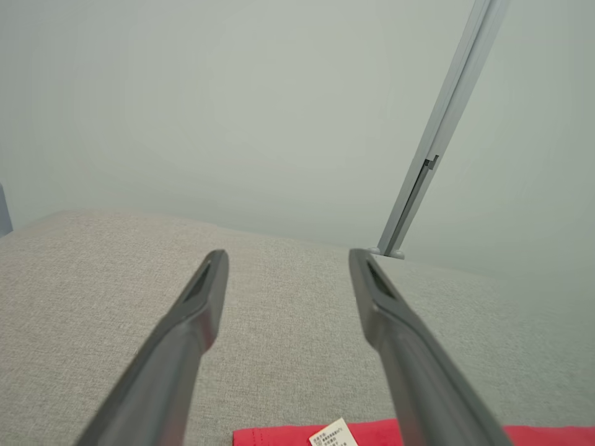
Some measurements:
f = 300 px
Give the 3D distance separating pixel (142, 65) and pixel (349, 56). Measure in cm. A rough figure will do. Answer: I'd say 42 cm.
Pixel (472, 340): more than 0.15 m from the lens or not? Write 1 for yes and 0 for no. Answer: 1
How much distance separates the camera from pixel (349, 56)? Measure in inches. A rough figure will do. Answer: Roughly 24 in.
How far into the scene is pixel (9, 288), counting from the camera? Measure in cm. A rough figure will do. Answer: Around 28 cm.
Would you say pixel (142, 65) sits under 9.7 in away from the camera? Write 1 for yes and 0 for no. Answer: 0
